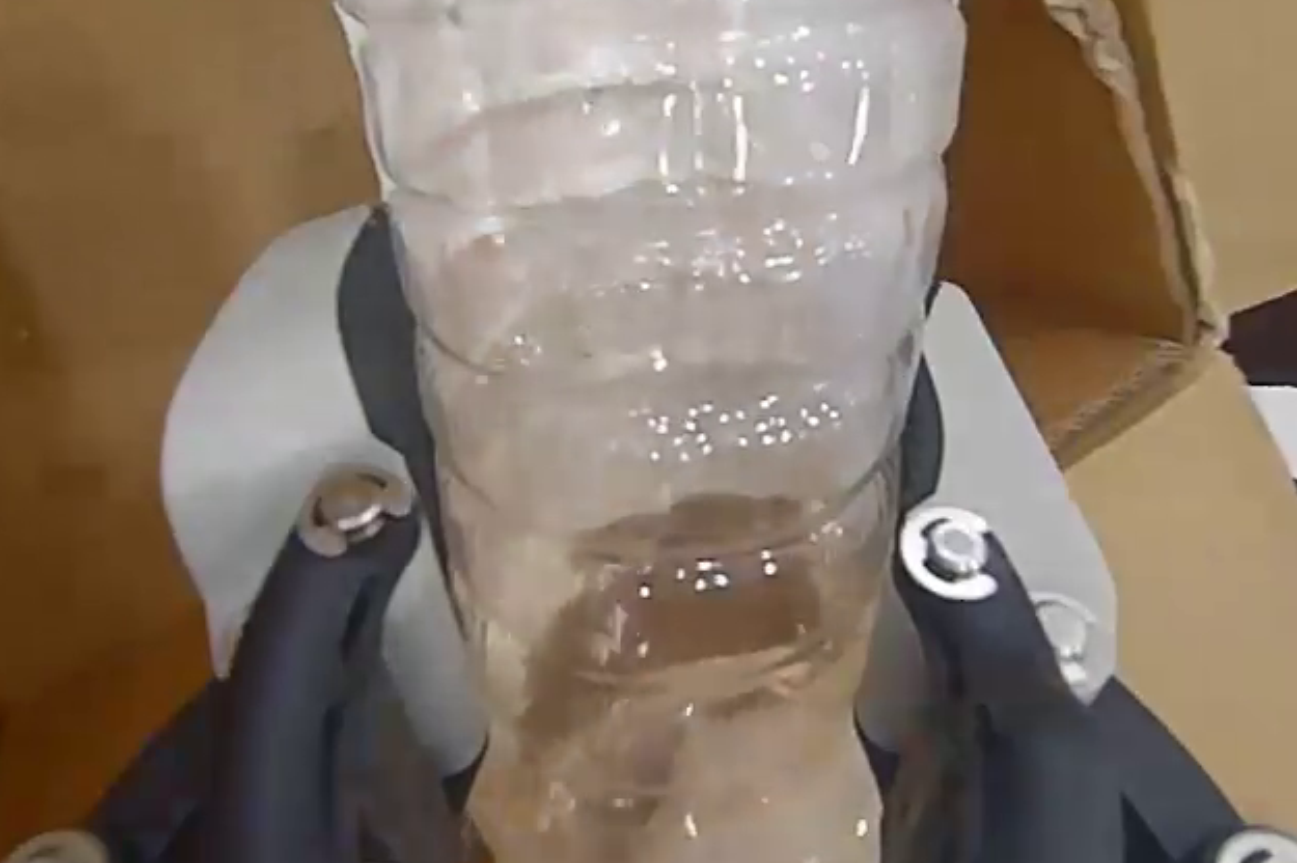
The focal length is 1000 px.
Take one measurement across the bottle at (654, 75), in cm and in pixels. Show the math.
Actual size ~ 5.7 cm
Opposite edges: (358, 65), (957, 86)
Size in the image = sqrt((957 - 358)**2 + (86 - 65)**2) = 599 px
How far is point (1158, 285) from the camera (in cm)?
22.8
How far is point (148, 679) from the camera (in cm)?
25.0
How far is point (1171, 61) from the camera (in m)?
0.21
